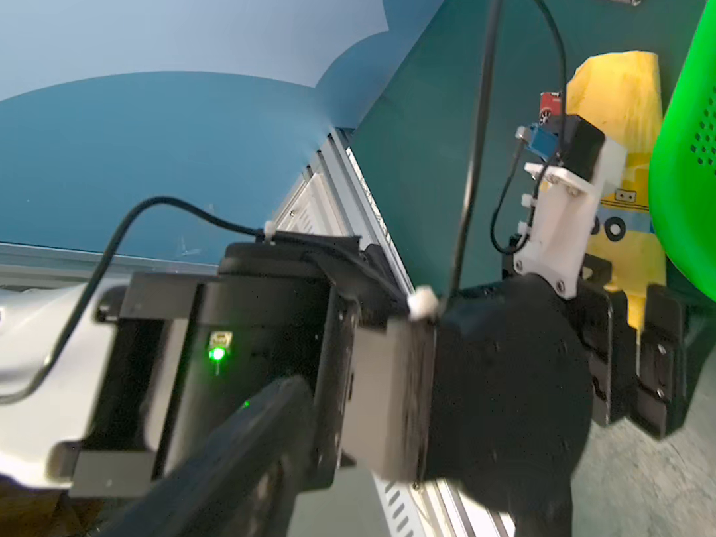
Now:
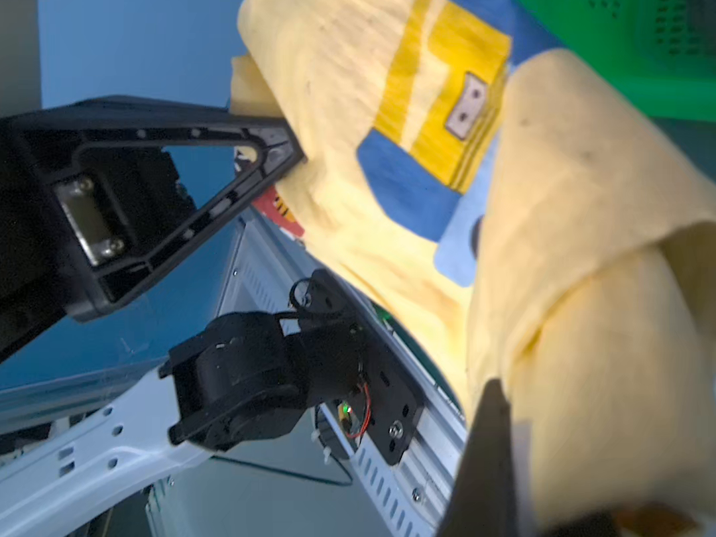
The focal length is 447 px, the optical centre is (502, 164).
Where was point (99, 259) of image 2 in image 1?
moved
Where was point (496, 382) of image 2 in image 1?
moved
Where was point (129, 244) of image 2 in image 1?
moved
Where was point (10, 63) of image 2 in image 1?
moved
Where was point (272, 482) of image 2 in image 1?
hidden
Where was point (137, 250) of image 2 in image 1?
moved
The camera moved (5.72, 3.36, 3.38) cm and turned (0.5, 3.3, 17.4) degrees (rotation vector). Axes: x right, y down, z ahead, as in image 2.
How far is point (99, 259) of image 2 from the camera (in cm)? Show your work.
Match in image 1: it moved, so can't triangulate
Estimated depth ~ 14.9 cm
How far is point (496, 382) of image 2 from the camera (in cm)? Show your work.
Match in image 1: it moved, so can't triangulate
Estimated depth ~ 8.1 cm
